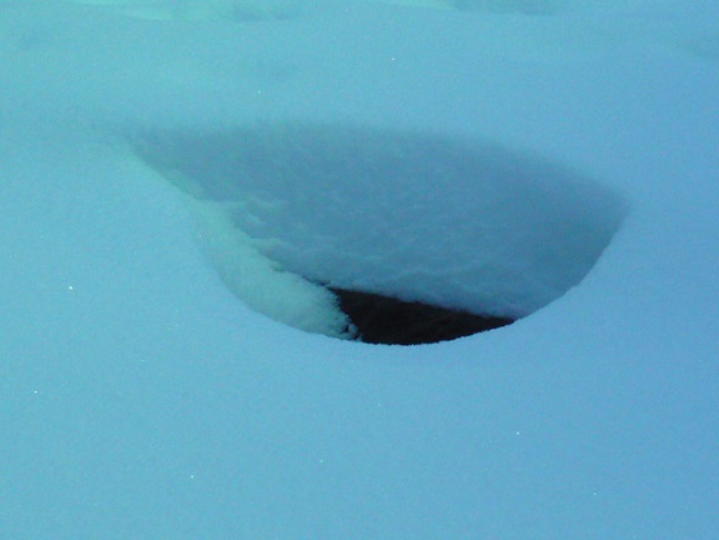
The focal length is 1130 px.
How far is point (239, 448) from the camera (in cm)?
138.8
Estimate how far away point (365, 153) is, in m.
1.829
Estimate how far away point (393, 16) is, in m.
2.097
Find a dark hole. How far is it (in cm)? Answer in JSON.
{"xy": [408, 320], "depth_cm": 192.5}
